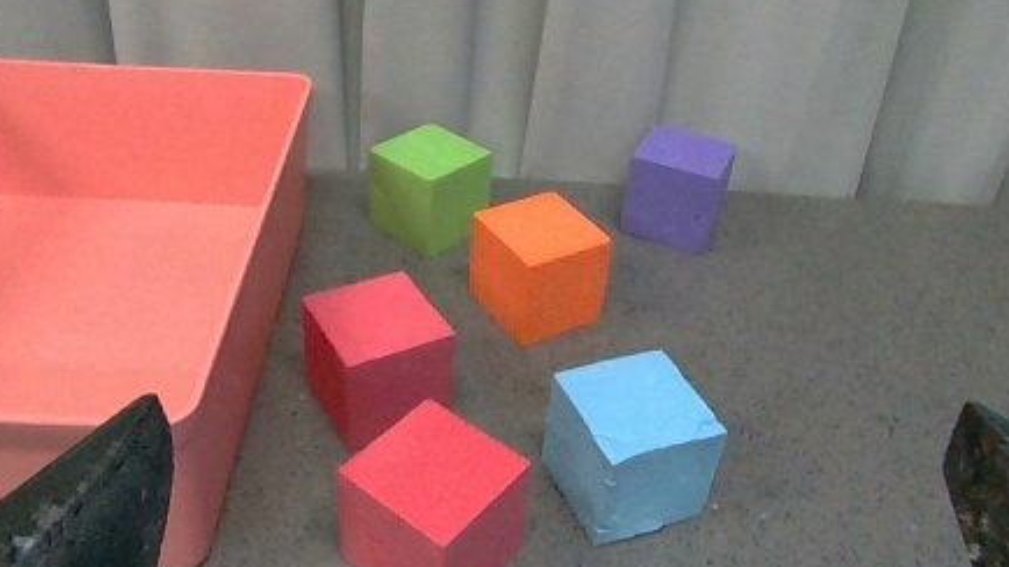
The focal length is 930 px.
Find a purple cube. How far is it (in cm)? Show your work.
Position in the image: (682, 168)
Edge pixels: (662, 243), (690, 133)
Size in pixels = sqrt((690 - 662)^2 + (243 - 133)^2) = 114 px
Actual size ≈ 8.1 cm
Depth = focal length * actual size / size in pixels = 930 * 8.1 / 114 = 66.1 cm
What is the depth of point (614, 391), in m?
0.435
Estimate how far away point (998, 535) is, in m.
0.090
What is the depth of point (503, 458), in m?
0.398
